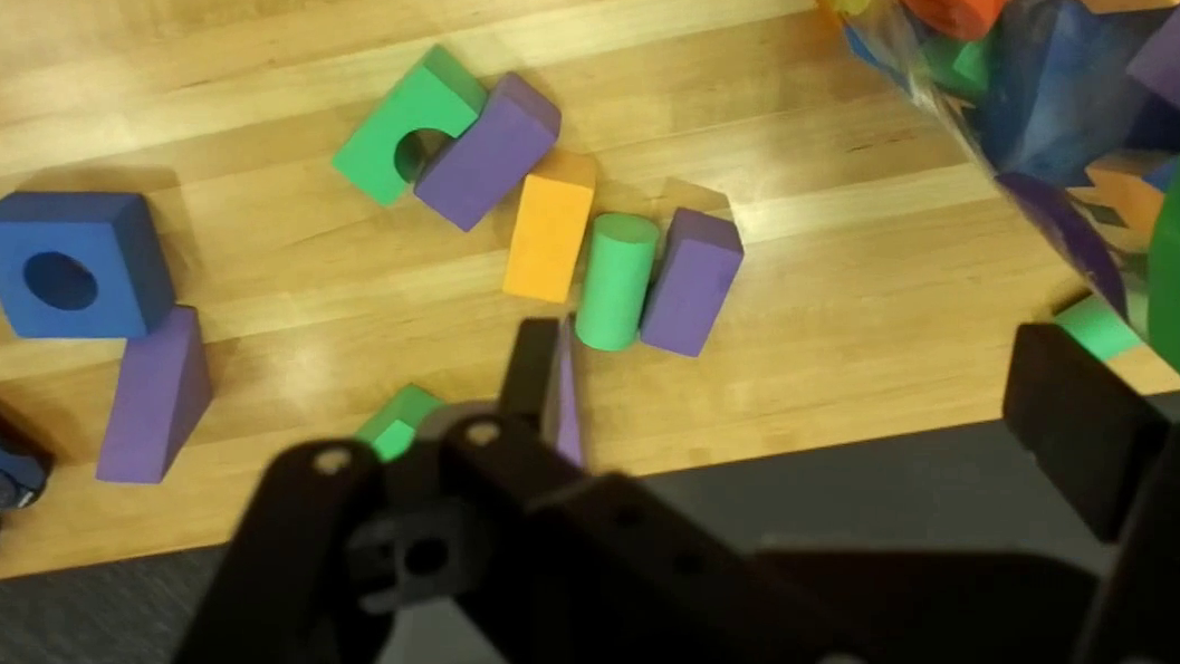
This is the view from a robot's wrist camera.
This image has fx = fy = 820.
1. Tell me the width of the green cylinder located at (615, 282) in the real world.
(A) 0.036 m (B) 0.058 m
A
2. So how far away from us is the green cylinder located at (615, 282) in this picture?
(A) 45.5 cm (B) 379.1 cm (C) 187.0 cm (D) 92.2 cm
A
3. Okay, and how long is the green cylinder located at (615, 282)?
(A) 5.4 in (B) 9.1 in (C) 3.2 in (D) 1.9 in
C
